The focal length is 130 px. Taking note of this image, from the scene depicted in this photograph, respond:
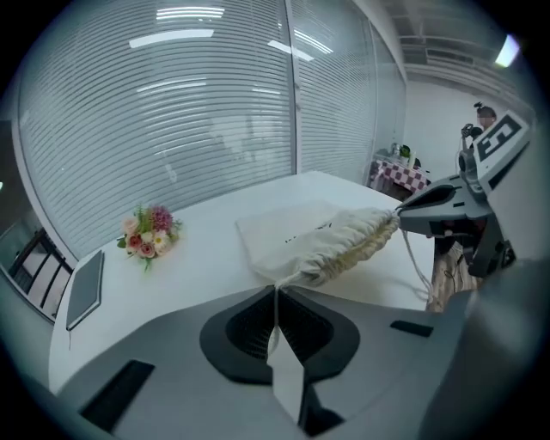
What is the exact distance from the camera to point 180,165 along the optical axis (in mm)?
347

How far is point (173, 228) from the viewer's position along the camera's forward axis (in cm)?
25.5

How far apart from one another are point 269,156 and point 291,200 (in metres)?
0.261

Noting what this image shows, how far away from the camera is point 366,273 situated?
18.3cm

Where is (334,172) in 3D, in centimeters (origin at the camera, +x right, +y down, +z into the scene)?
(43.7, -35.0, 85.0)

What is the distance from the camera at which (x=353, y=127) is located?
0.762 meters

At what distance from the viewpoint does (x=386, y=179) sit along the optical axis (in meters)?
1.219

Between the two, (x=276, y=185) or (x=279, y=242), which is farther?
(x=276, y=185)

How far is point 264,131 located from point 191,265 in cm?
52.5

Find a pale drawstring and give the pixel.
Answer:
[276,306]

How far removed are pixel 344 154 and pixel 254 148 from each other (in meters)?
0.725

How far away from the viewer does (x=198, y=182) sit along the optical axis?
16.05 inches

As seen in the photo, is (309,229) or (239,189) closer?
(309,229)

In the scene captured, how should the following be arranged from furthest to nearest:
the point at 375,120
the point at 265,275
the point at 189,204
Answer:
the point at 375,120
the point at 189,204
the point at 265,275

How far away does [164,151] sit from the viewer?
30.0cm

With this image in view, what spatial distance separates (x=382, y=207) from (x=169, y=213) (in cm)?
61.1

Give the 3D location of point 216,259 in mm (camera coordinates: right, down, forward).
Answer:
(-108, 74, 225)

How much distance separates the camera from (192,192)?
0.405m
